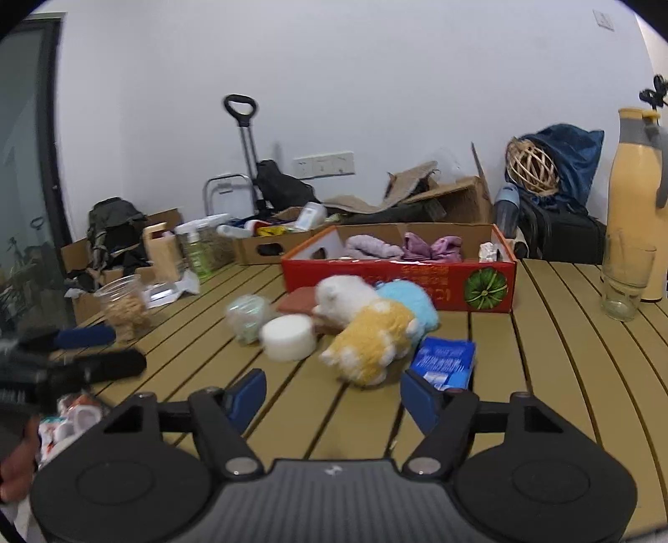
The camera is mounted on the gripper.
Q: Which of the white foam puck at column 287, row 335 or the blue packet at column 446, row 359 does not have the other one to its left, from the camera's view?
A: the white foam puck
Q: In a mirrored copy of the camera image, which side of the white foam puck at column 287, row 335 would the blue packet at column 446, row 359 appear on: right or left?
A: left
